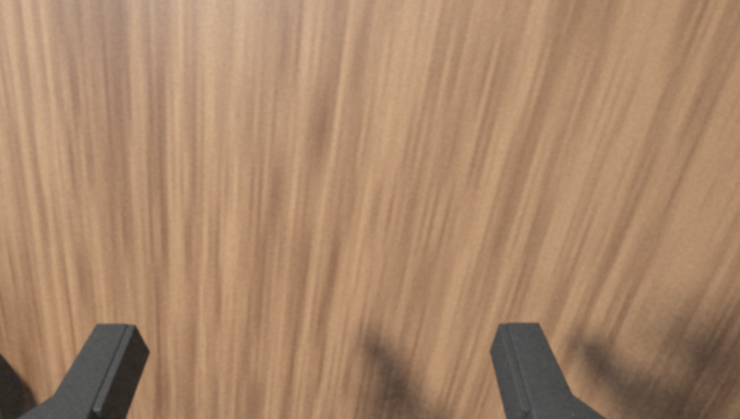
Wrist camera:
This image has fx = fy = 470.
Operator: Is it the case that the surface at (366, 326) is closer to the camera than the surface at (166, 124)?
Robot: No
Operator: Which is farther out, the surface at (75, 176) or the surface at (396, 415)? Use a full sentence.
Robot: Checking the surface at (75, 176) against the surface at (396, 415), the farther from the camera turns out to be the surface at (396, 415).
Operator: Range to the surface at (289, 142), in mm? Use a full sentence.
Robot: In this image, the depth of the surface at (289, 142) is roughly 205 mm.
Operator: What distance is the surface at (490, 25) from the camera at, in mm? Use a full sentence.
Robot: In camera coordinates, the surface at (490, 25) has a depth of 184 mm.
Operator: how far away is the surface at (288, 131) from the camera in this shot
In mm, please. Use a full sentence.
Robot: The surface at (288, 131) has a depth from the camera of 204 mm.
